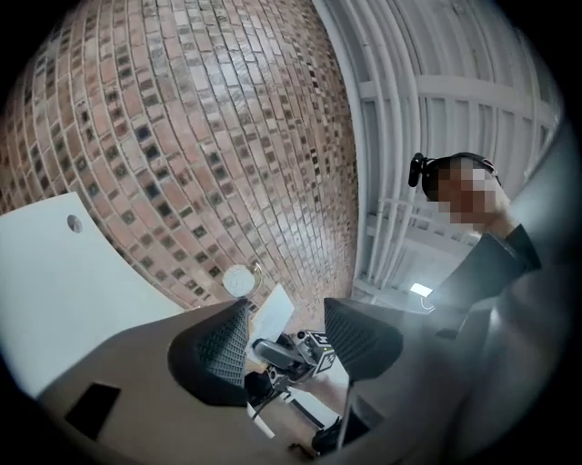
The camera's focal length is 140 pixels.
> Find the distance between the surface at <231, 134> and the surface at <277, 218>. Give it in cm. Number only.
43.1
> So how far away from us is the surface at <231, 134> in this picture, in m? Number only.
0.427
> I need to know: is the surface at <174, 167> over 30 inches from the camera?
No
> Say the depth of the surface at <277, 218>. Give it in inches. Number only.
27.6
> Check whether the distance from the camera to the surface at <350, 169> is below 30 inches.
No
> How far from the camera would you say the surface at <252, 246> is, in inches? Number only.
25.6
